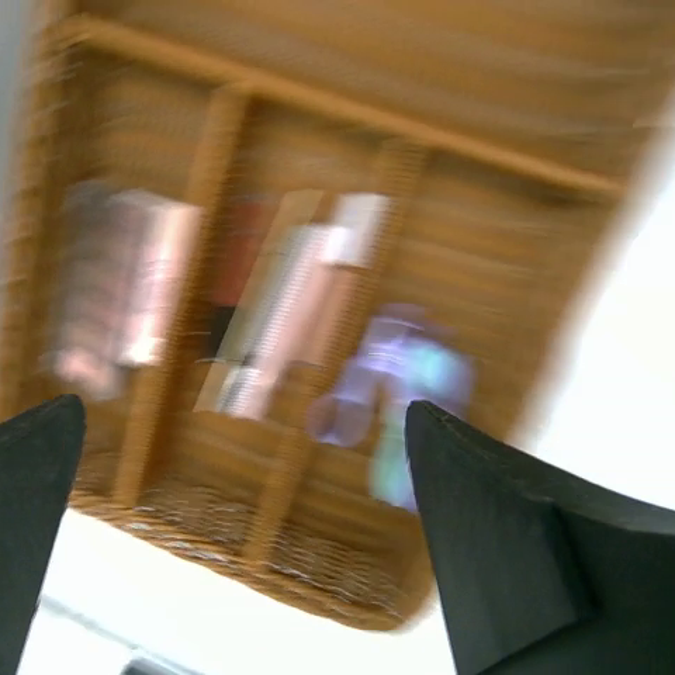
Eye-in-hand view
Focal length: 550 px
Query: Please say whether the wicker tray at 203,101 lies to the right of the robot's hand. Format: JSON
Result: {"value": false}
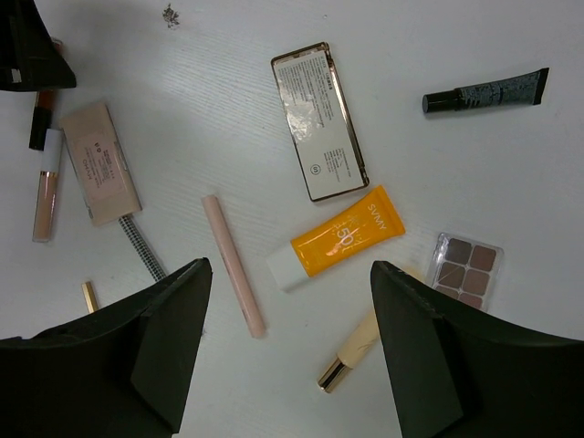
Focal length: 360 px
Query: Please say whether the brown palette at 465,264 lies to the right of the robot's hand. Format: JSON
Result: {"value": true}
